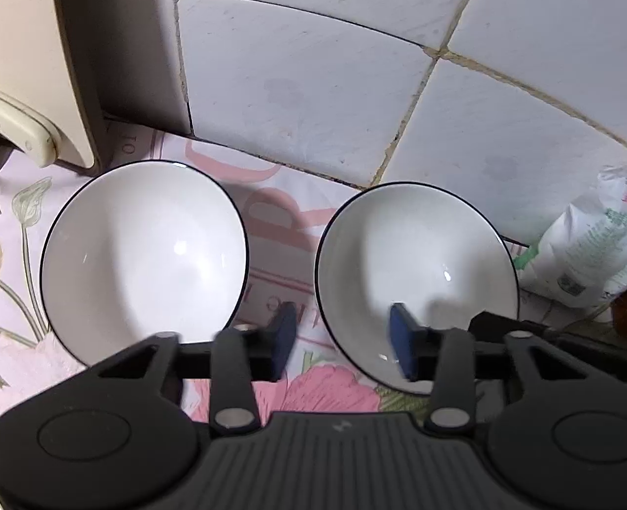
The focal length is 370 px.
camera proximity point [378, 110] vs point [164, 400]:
Point [164, 400].
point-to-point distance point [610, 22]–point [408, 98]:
0.123 m.
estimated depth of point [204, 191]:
0.191 m.
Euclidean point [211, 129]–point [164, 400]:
0.237 m.
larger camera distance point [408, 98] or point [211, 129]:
Point [211, 129].
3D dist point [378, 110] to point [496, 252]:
0.111 m.
